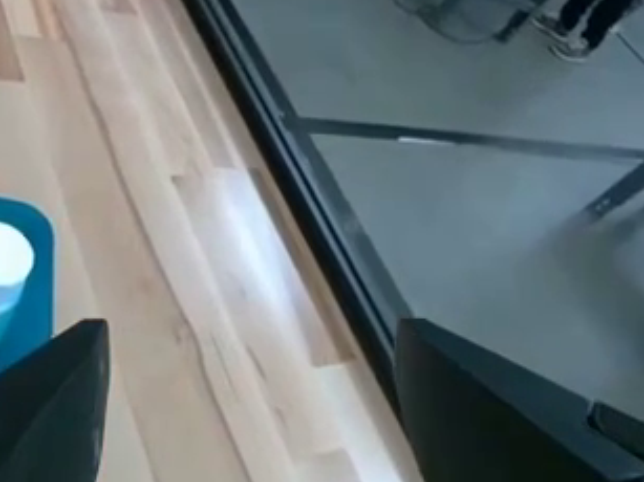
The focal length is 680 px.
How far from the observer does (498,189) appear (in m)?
2.73

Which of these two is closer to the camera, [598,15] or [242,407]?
[242,407]

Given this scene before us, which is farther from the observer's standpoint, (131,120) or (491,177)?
(491,177)

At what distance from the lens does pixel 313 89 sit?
2.50 metres

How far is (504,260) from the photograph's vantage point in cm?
243.1

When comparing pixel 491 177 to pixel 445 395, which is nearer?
pixel 445 395

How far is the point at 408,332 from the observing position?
104 mm

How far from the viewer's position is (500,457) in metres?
0.08

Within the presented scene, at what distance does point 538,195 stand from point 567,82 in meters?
1.34

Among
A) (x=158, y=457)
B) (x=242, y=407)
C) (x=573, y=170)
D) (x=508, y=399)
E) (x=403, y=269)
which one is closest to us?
(x=508, y=399)

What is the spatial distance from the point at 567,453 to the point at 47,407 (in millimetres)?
53

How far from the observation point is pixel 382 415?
46.4cm

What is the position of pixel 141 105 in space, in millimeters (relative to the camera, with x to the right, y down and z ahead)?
(-140, -105, 516)

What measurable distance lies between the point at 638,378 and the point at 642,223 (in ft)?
3.42

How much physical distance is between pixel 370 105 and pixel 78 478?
261.9 centimetres

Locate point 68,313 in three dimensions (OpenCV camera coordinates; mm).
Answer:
(-144, 41, 371)

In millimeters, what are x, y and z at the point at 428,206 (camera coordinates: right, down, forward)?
(346, -116, 2389)

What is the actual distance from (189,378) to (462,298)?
6.051 ft

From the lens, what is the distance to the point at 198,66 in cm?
58.9

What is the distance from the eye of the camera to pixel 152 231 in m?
0.44

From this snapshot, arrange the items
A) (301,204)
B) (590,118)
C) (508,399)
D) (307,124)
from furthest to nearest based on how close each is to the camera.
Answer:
(590,118)
(307,124)
(301,204)
(508,399)

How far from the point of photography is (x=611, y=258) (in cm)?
286.9

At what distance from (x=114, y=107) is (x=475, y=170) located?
2333 millimetres
